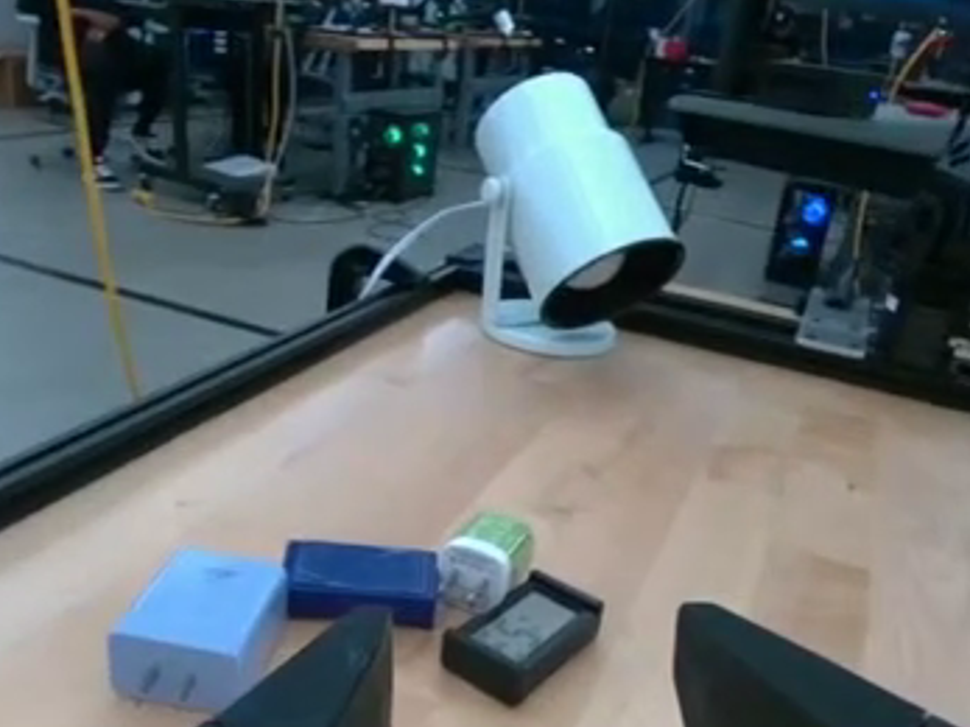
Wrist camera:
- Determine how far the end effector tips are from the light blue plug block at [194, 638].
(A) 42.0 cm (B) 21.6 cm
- B
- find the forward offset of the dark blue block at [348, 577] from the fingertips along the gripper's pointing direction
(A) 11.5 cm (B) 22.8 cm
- B
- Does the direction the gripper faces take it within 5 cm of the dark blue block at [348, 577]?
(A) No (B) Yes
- A
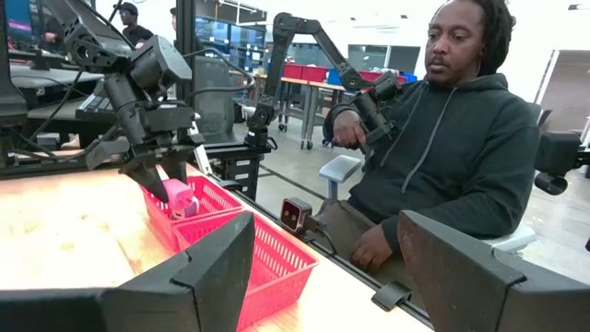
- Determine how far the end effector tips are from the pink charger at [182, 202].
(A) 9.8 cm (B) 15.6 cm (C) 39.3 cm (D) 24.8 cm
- C
